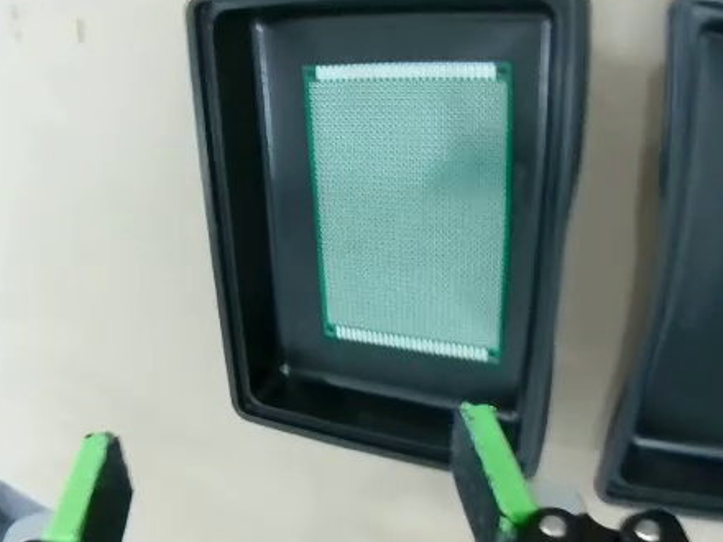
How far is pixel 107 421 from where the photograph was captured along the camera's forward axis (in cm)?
37.0

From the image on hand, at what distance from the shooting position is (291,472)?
316 mm

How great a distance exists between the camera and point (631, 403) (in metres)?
0.194

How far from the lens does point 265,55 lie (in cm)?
22.3

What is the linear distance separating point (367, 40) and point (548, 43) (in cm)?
6.6

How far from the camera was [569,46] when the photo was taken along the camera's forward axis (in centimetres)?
15.7

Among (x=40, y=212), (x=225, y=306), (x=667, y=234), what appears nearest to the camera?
(x=667, y=234)

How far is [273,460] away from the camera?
1.048 feet

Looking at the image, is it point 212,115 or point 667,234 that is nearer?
point 667,234

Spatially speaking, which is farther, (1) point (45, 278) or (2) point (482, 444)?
(1) point (45, 278)

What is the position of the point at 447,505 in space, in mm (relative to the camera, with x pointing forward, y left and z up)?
(284, -45, -118)

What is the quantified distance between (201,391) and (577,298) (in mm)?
208

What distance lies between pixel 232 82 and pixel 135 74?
72 millimetres

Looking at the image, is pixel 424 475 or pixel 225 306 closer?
pixel 225 306

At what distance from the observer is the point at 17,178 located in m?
0.314

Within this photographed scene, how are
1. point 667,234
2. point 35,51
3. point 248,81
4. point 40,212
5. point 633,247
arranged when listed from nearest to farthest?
point 667,234 < point 633,247 < point 248,81 < point 35,51 < point 40,212

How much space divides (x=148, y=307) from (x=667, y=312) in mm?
254

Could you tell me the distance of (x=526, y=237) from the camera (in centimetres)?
21.5

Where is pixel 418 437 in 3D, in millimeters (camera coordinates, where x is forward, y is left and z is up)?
(246, -25, -71)

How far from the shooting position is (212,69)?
0.206 metres

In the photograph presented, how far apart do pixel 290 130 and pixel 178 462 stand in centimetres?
23.5

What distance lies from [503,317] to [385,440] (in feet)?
0.239

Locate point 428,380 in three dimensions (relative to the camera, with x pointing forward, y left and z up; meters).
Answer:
(0.257, -0.029, -0.048)
